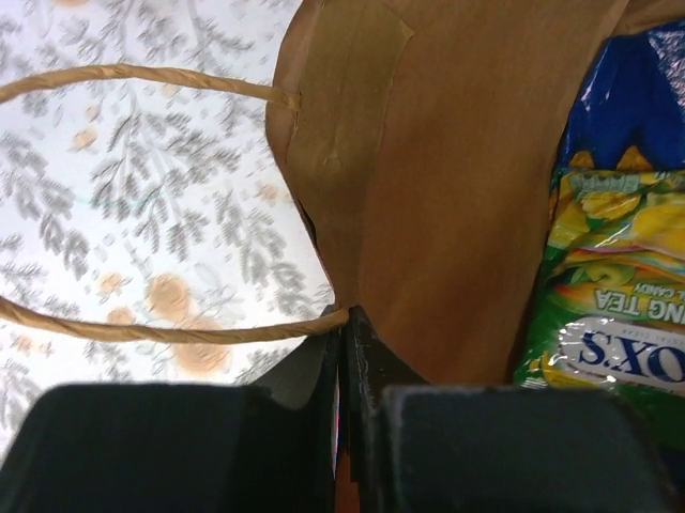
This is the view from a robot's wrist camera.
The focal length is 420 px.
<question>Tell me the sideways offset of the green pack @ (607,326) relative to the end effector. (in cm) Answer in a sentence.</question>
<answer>Seen from the wrist camera, the green pack @ (607,326) is offset from the fingertips by 14.8 cm to the right.</answer>
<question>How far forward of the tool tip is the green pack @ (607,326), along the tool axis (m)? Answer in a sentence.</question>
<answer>Along the tool axis, the green pack @ (607,326) sits beyond the tool tip by 0.041 m.</answer>
